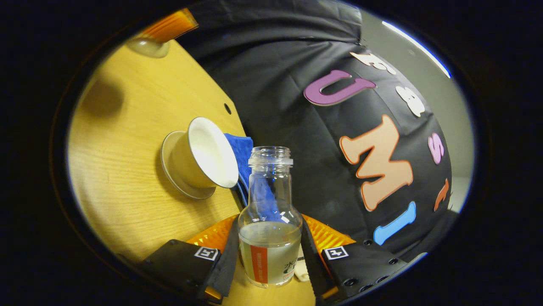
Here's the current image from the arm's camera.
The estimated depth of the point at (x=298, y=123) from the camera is 0.540m.
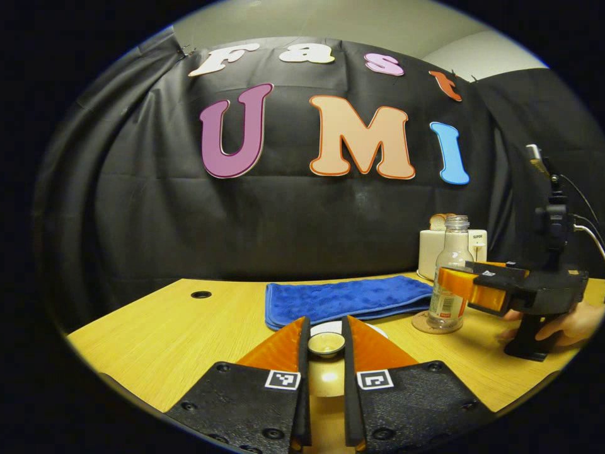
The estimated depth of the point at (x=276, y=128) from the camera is 0.532m.
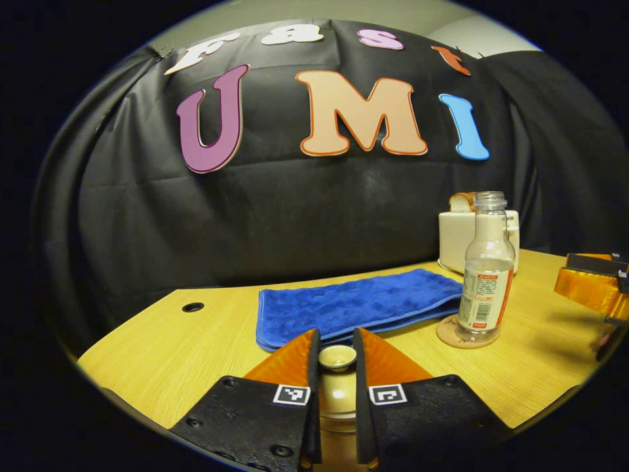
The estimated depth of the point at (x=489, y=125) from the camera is 0.464m.
